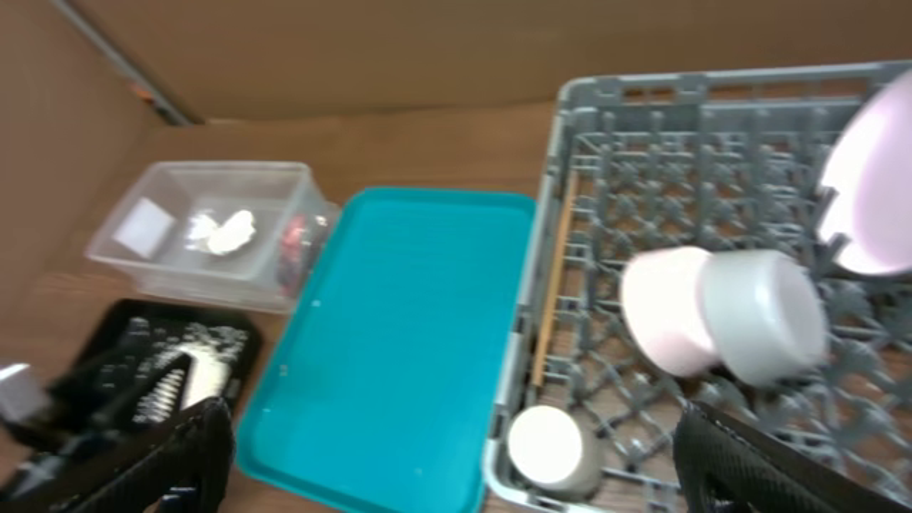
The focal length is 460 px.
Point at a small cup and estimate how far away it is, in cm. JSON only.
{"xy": [552, 448], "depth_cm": 34.9}
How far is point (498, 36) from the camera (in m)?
0.648
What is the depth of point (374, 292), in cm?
60.9
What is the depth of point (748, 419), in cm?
40.2
